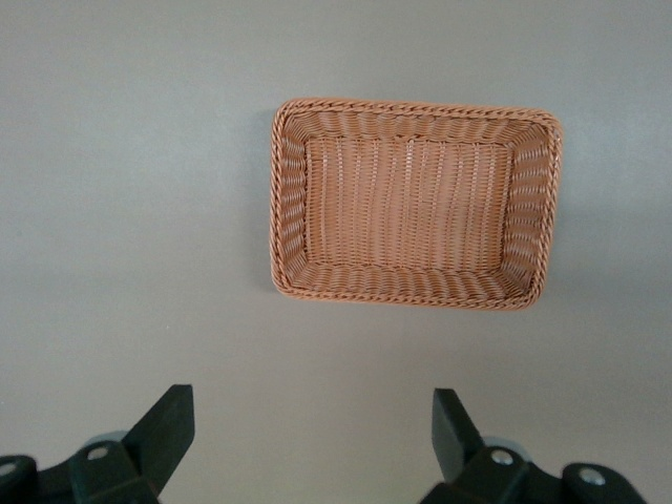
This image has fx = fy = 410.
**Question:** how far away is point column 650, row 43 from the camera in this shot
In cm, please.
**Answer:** ~51.1 centimeters

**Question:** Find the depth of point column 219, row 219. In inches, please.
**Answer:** ~22.3 inches

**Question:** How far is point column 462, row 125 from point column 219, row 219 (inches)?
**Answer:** ~13.5 inches

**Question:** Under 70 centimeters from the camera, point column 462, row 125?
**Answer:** Yes

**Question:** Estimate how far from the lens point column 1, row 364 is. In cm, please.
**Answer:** ~61.8 centimeters

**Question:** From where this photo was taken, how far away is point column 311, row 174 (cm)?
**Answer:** ~54.8 centimeters

